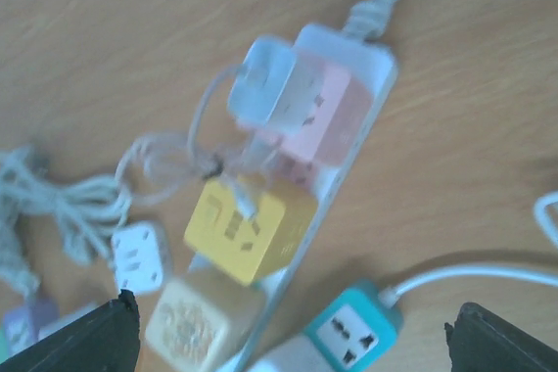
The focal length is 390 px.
Question: Which horizontal direction in the camera image points from the white plug at <141, 255> toward the white power strip at <371, 62>: right or left?
Answer: right

Question: To increase the gap between the white plug at <141, 255> and the white power strip at <371, 62> by moving only the white plug at <141, 255>, do I sweep it left or right in the image?
Answer: left

